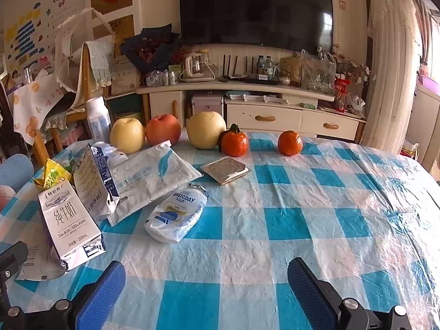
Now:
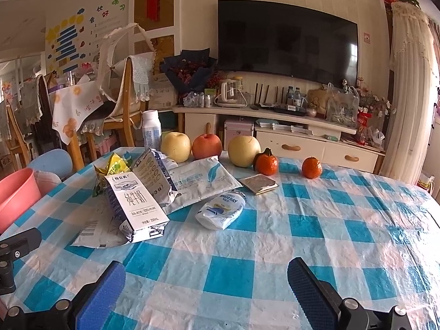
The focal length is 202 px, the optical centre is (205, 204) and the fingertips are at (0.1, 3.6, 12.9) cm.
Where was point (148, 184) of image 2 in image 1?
[88, 190]
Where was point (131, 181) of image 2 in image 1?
[64, 192]
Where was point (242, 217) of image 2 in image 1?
[203, 219]
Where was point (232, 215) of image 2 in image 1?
[187, 221]
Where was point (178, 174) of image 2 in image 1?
[123, 172]
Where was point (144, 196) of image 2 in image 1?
[75, 208]
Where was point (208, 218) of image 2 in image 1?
[157, 230]
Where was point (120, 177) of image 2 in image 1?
[53, 190]
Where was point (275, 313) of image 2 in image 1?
out of view
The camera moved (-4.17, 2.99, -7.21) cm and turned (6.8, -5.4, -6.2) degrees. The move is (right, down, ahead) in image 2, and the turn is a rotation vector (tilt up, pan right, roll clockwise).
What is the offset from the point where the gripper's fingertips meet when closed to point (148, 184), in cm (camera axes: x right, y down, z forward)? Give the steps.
Same point in image 1: (88, 190)
Lens distortion: too large to triangulate
Depth by eye ≈ 34.0 cm
Right of the camera ≈ -9.9 cm
Down from the camera ≈ -3.6 cm
From the fingertips = (right, down, depth) - fingertips = (-9.9, -3.6, 34.0) - (0.1, 3.6, 12.9) = (-10.0, -7.2, 21.1) cm
Between the fingers? no
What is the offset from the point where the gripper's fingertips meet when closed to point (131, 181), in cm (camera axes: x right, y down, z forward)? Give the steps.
Same point in image 1: (64, 192)
Lens distortion: too large to triangulate
Depth by eye ≈ 31.2 cm
Right of the camera ≈ -12.0 cm
Down from the camera ≈ -3.8 cm
From the fingertips = (right, down, depth) - fingertips = (-12.0, -3.8, 31.2) - (0.1, 3.6, 12.9) = (-12.1, -7.4, 18.3) cm
Between the fingers? no
